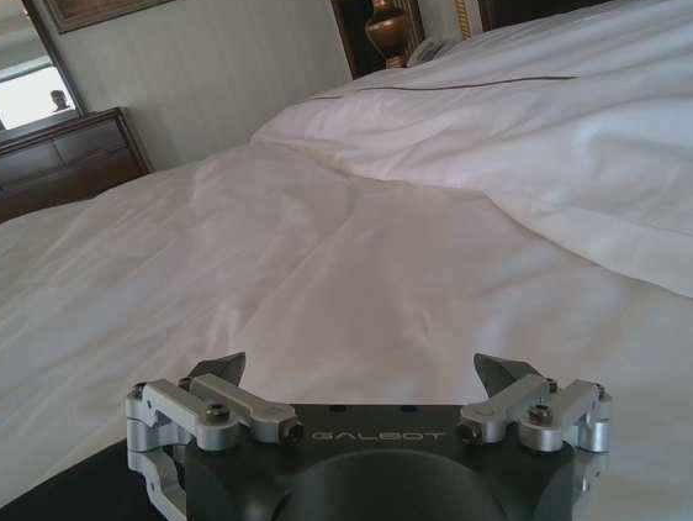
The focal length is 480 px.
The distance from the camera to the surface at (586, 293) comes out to 0.3 metres.
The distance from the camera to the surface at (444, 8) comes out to 2.2 metres.
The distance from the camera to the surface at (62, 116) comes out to 3.0 metres.
